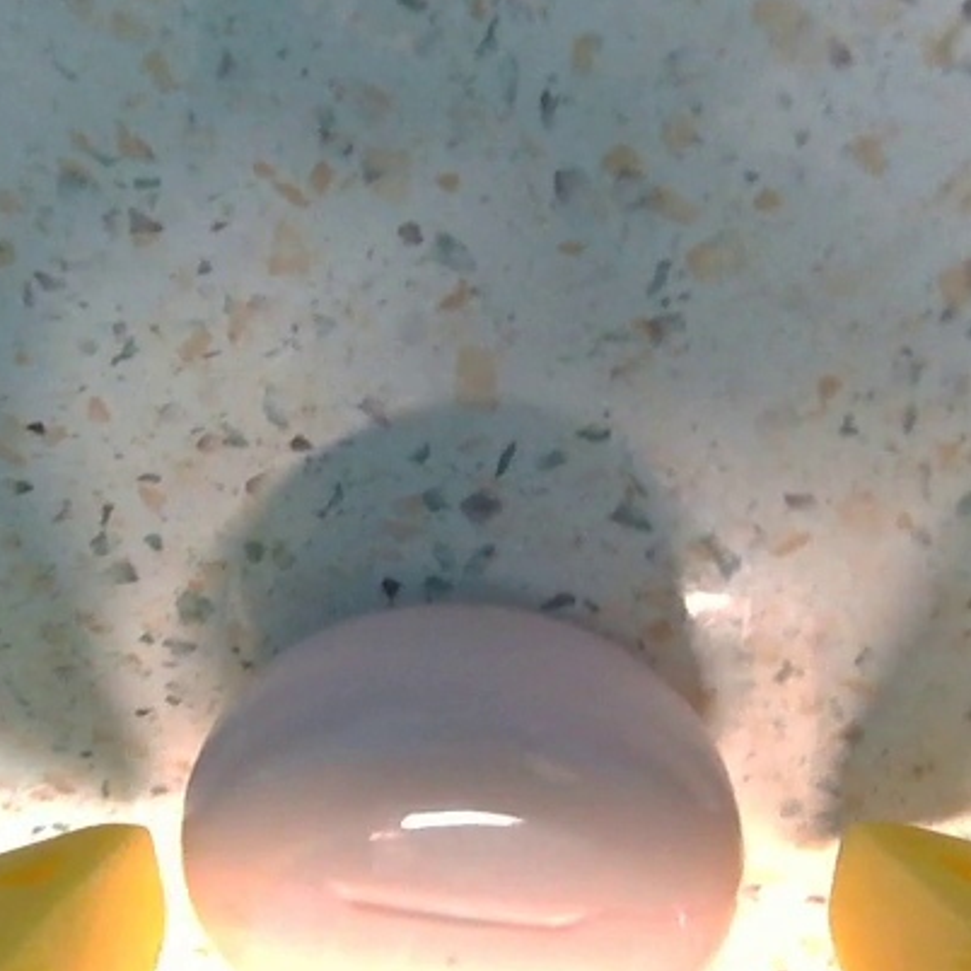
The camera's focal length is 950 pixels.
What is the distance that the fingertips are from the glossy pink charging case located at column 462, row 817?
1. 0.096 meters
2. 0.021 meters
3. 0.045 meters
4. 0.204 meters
2. 0.021 meters
